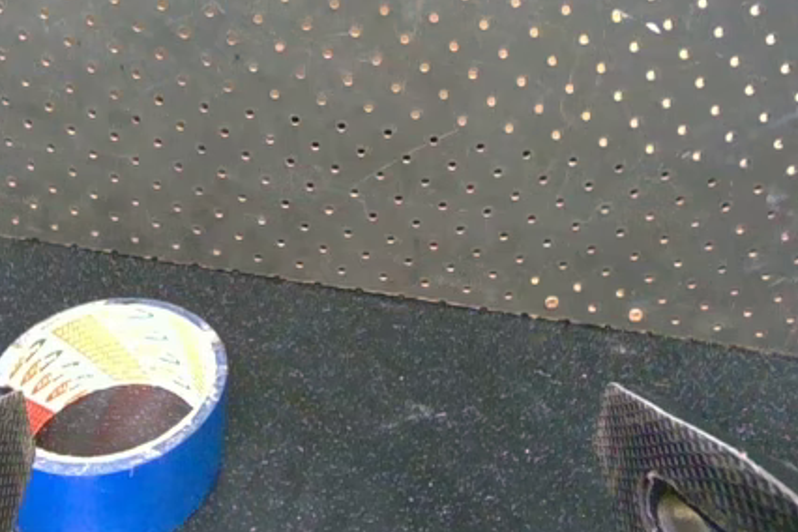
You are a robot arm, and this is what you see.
In image coordinates, is the tape roll at (117, 416) located right or left of the pegboard at (469, 111)? Left.
In the image, to move the pegboard at (469, 111) to the tape roll at (117, 416), is the direction down or up? Down.
